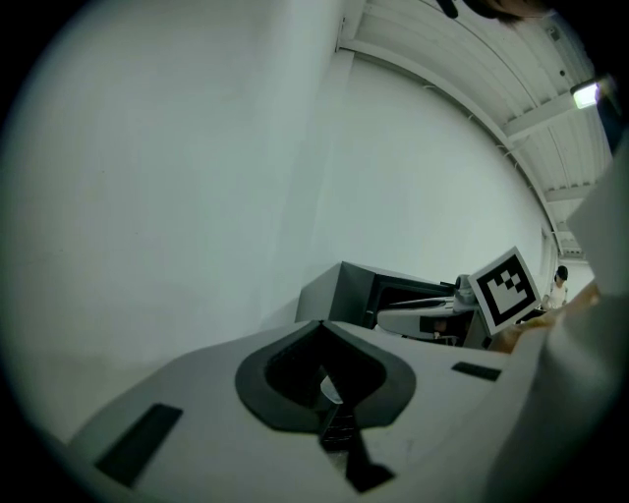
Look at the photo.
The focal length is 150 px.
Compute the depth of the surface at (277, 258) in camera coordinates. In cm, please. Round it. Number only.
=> 65
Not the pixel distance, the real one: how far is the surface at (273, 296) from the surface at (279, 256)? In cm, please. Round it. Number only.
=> 18
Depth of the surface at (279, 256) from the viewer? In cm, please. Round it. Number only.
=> 65
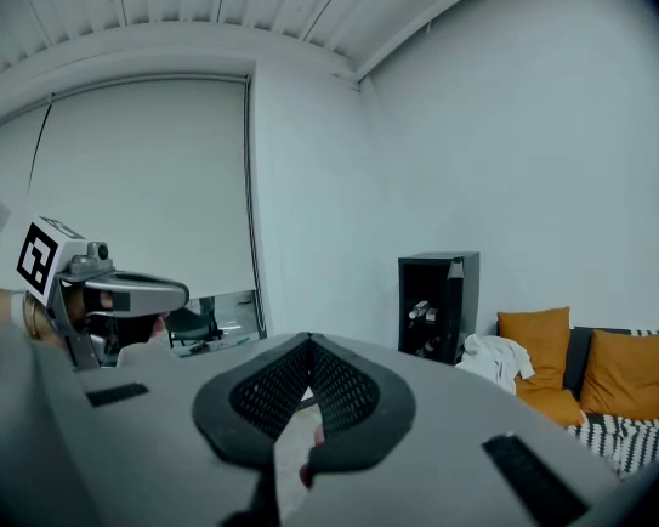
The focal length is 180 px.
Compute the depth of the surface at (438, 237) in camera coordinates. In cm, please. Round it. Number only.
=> 118
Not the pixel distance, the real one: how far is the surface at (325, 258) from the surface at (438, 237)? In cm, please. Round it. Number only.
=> 80
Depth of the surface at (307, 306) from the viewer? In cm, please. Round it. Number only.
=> 116
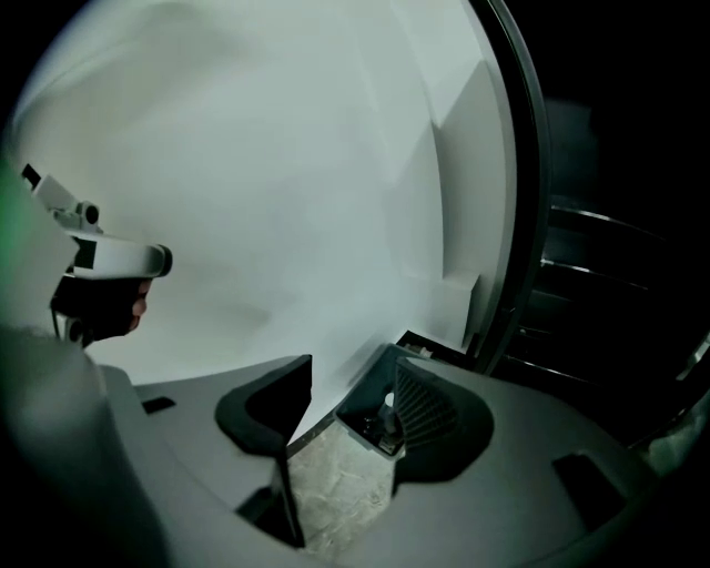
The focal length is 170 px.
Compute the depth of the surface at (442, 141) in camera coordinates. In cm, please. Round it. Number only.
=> 37
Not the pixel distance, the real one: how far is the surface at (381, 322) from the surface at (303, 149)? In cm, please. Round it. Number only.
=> 57
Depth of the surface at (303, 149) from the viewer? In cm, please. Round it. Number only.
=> 29
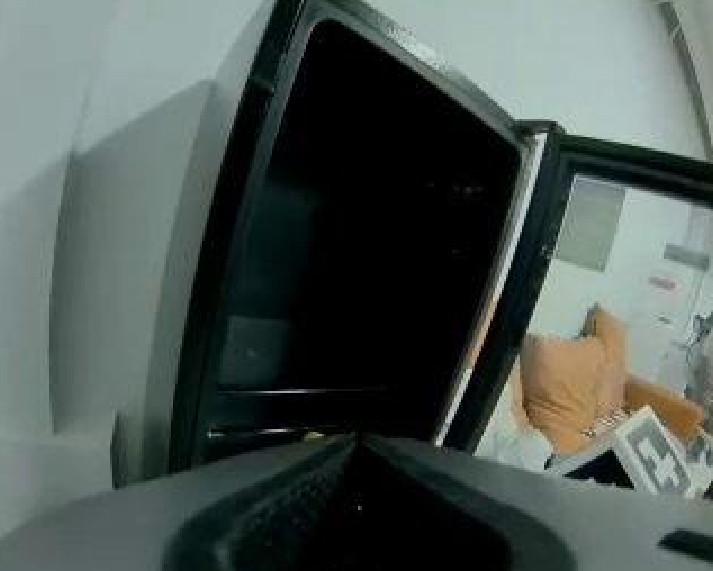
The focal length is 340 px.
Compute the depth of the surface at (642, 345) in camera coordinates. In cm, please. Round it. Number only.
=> 177
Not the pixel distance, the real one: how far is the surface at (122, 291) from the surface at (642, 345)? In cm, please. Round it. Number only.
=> 257
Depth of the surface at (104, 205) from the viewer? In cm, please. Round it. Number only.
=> 46
